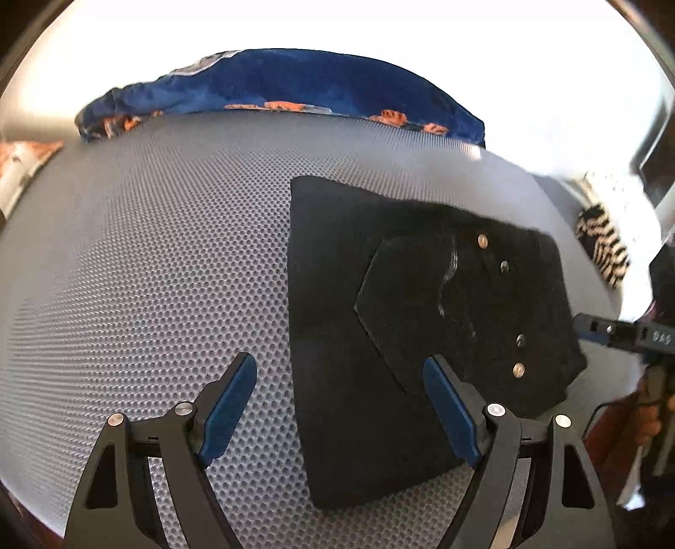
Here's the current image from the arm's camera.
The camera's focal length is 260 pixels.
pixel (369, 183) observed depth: 0.276 meters.
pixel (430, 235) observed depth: 0.181 meters.
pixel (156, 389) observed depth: 0.120 meters.
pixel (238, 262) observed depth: 0.183 meters.
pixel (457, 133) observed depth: 0.430 meters.
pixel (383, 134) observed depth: 0.372 meters.
